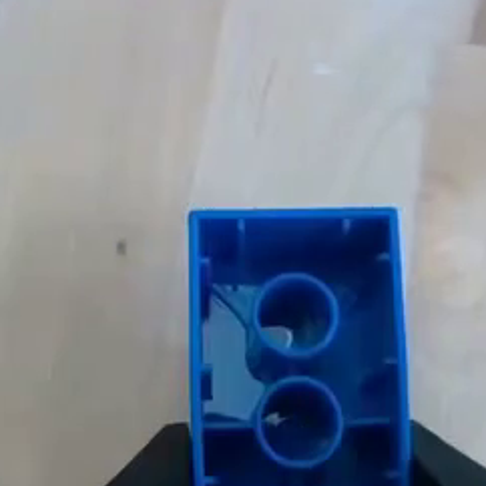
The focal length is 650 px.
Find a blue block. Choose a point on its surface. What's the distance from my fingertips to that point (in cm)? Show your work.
Where the fingertips would meet: at (289, 451), depth ~ 10.9 cm
Blue block: at (298, 430), depth ~ 9.3 cm
Ahead = object depth - fingertip depth = 9.3 - 10.9 = -1.6 cm
Right of the fingertips ~ 0.0 cm
Down from the fingertips ~ -0.6 cm
Straight-line distance = sqrt(ahead**2 + right**2 + down**2) = sqrt((-1.6)**2 + 0.0**2 + (-0.6)**2) = 1.7 cm
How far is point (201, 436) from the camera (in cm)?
9.0
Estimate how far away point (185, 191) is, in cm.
11.8
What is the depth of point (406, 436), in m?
0.087
